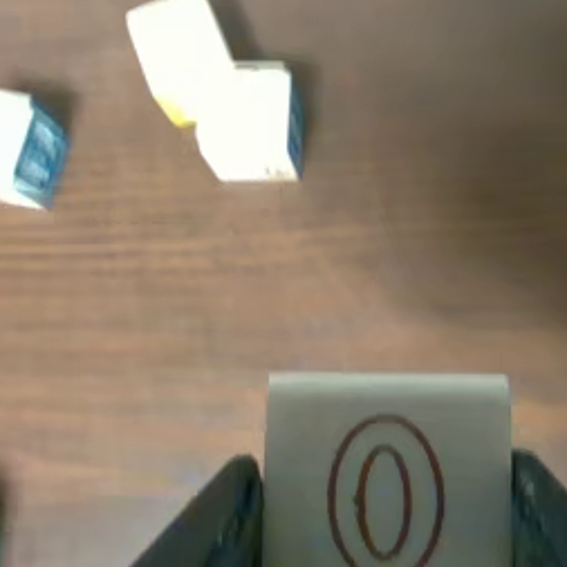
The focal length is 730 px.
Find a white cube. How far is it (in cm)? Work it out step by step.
Position in the image: (249, 126)
Edges: (249, 63), (249, 180)
Span in the image = 180 - 63 = 117 px
Real span ≈ 4.1 cm
Depth = focal length · real span / span in the image = 730 · 4.1 / 117 = 25.6 cm
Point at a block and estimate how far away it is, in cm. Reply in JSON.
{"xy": [1, 142], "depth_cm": 25.1}
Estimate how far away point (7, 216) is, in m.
0.276
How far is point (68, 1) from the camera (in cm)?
29.8
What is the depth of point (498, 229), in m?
0.264
